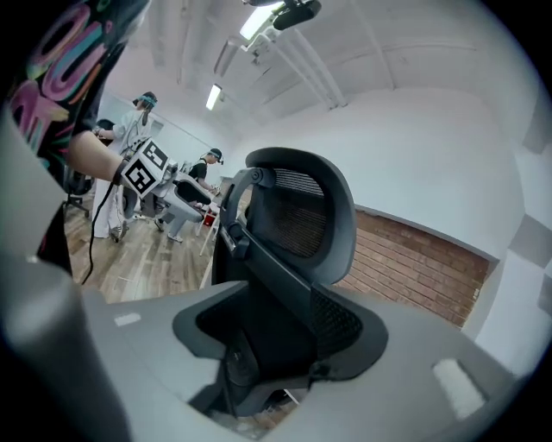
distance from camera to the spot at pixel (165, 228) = 6 feet.
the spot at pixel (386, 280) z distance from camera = 2 feet.
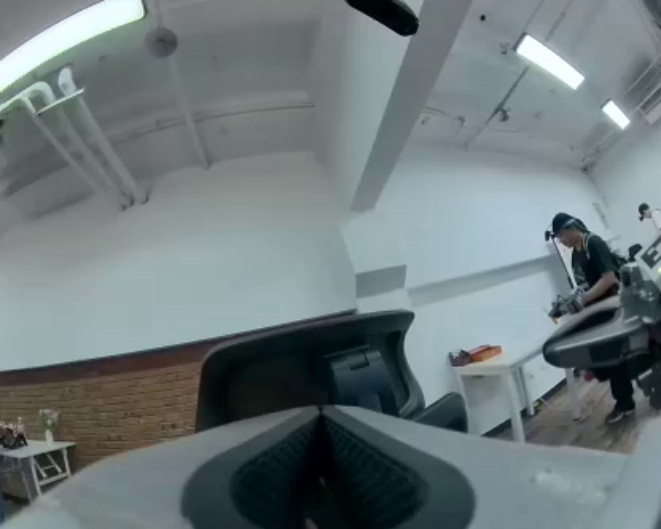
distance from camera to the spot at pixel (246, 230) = 6 feet.
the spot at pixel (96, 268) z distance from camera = 5 feet.
